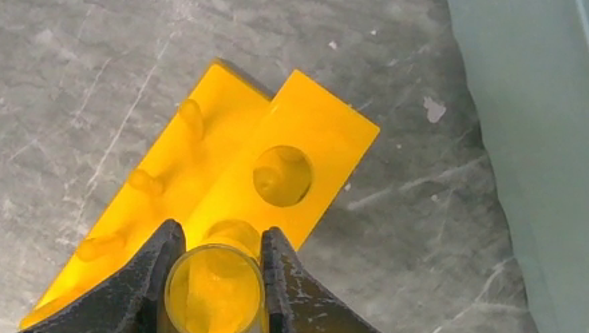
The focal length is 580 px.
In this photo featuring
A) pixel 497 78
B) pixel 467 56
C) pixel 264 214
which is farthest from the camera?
pixel 467 56

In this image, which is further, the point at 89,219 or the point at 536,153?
the point at 89,219

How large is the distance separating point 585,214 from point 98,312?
189 millimetres

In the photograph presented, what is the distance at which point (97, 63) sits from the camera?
0.29m

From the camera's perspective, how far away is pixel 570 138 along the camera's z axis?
21.4 cm

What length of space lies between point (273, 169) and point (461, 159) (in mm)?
147

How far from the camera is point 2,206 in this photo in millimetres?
277

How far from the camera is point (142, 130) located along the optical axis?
0.29 meters

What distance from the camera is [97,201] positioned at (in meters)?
0.28

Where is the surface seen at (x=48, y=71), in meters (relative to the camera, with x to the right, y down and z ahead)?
(-0.125, -0.048, 0.285)

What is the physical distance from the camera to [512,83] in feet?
0.84

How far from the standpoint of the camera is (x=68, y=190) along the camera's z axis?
0.28m

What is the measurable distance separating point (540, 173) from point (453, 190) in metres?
0.06

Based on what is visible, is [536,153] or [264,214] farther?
[536,153]

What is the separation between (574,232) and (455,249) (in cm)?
8.3

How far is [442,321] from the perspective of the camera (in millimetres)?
303

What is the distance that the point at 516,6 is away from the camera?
232 millimetres

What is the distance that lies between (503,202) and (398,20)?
0.360ft

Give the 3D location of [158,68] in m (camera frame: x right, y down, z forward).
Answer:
(-0.070, -0.050, 0.293)

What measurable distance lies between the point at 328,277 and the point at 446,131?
0.324ft

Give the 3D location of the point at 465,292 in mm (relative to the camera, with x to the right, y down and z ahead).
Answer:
(88, 65, 306)

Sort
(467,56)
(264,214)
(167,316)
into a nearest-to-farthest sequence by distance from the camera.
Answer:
(167,316) < (264,214) < (467,56)

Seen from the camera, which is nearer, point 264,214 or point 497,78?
point 264,214
